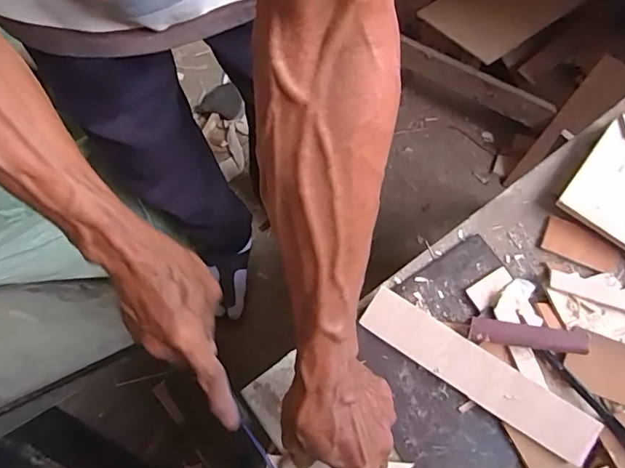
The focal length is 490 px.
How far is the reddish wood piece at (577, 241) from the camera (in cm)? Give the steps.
Edges: (543, 230), (624, 265)
Physical size ≈ 8.9 cm
Apparent size = √((624 - 543)² + (265 - 230)²) = 88 px
Distance from the camera = focal length × physical size / apparent size = 490 × 8.9 / 88 = 49.6 cm
